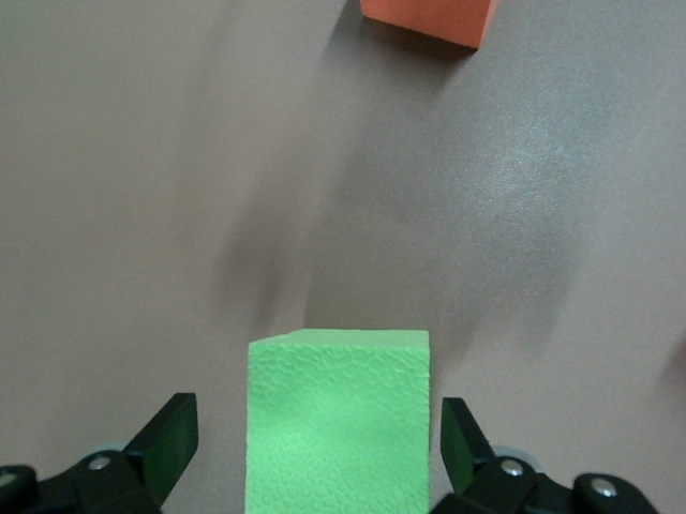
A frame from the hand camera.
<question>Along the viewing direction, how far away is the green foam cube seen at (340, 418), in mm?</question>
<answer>135 mm</answer>
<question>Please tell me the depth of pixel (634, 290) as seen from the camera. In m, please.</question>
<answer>0.176 m</answer>
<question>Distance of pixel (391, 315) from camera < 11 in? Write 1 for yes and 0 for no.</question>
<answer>1</answer>
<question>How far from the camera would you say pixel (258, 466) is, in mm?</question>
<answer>138 mm</answer>
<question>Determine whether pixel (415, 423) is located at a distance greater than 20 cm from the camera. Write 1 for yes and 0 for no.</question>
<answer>0</answer>
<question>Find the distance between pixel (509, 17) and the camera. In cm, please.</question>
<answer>19.1 cm</answer>
